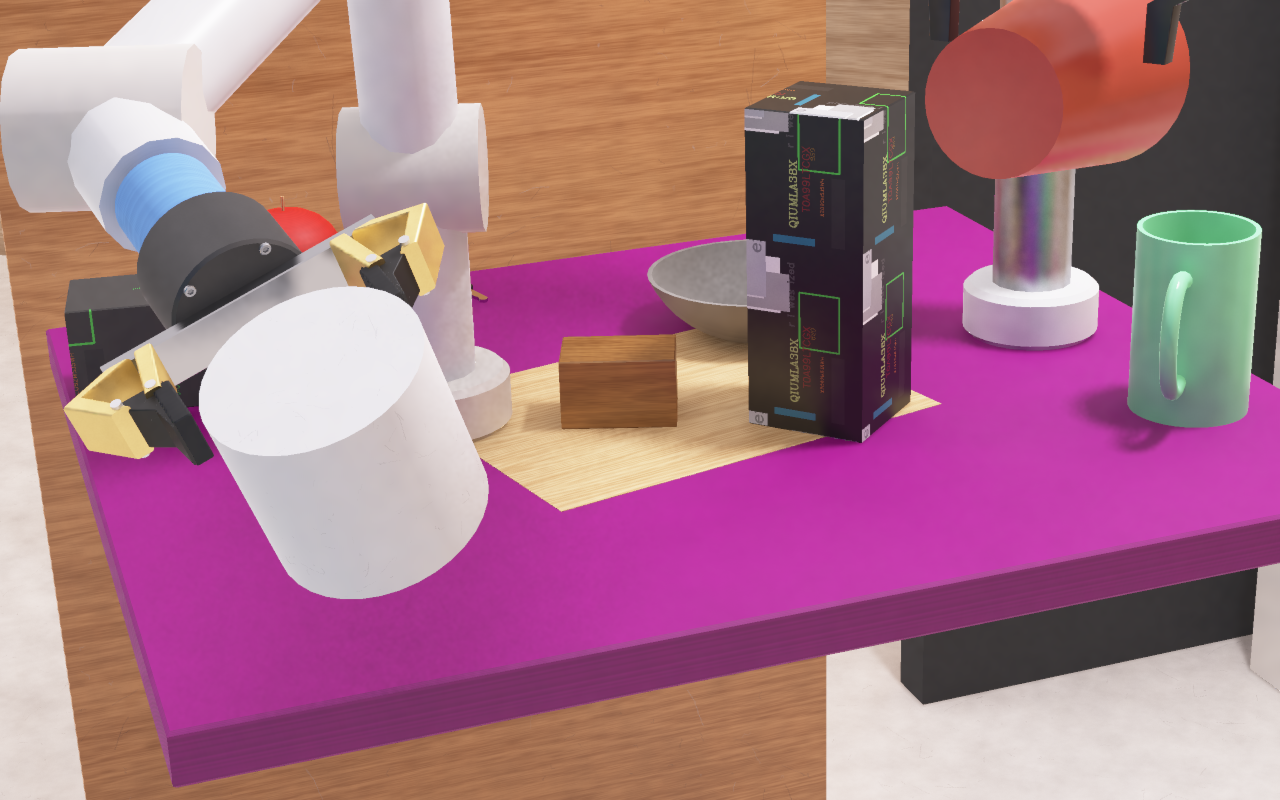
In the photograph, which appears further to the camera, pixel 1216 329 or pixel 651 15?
pixel 651 15

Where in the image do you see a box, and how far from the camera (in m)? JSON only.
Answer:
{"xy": [829, 257], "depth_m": 1.222}

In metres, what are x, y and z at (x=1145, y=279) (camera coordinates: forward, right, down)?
(1.250, 0.295, -0.070)

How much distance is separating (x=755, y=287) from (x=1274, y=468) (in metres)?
0.311

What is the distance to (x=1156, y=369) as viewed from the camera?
49.56 inches

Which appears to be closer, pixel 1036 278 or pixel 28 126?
pixel 28 126

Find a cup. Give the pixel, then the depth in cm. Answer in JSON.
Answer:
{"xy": [1053, 88], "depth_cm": 86.2}

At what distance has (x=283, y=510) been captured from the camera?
0.763 m

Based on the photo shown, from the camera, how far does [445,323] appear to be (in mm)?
1258

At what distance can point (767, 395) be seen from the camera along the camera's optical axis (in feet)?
4.181

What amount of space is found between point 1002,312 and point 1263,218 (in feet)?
4.183

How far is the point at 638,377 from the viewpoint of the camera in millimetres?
1275

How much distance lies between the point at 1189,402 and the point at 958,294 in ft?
0.901

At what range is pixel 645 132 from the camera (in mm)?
1877

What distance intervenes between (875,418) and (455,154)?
0.954 ft

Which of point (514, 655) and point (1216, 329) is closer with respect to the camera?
point (514, 655)

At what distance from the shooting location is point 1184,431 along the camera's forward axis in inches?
49.43

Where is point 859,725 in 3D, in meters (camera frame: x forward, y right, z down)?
(2.580, 0.264, 0.392)

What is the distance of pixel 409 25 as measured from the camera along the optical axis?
3.851 ft
